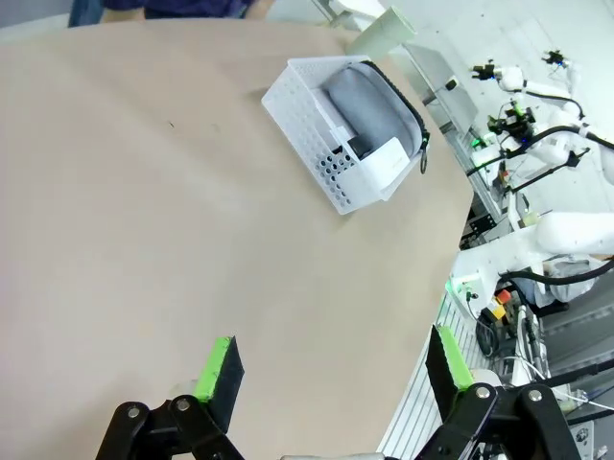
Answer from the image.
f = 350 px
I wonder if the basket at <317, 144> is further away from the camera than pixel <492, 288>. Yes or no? No
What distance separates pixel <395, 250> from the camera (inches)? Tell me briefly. Along the camera's viewing axis, pixel <395, 250> is 21.3 inches out.
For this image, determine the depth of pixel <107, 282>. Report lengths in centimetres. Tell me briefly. From the viewpoint of this photo, pixel <107, 282> is 23.5 centimetres away.
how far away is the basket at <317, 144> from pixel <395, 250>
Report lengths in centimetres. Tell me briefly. As the crow flies, pixel <395, 250> to the basket at <317, 144> is 21.7 centimetres.
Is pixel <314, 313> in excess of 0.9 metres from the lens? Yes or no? No
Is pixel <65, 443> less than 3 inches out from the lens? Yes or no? No
